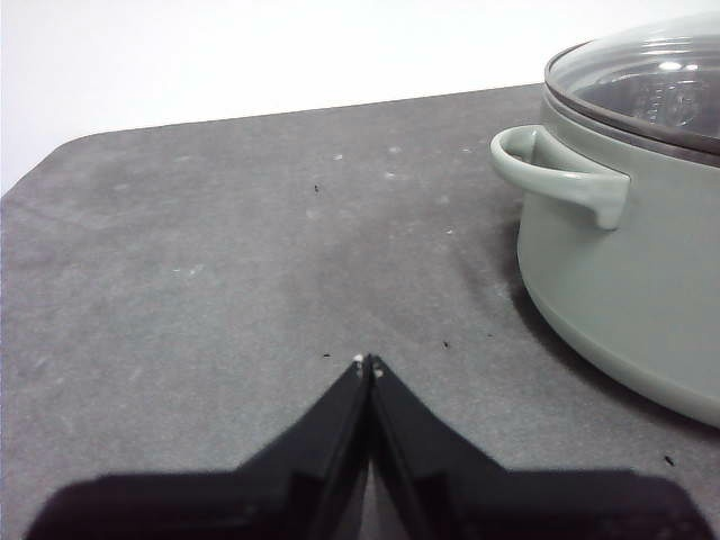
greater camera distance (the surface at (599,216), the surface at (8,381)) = the surface at (8,381)
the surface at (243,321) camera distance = 33.9 cm
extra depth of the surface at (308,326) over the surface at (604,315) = 9.4 cm
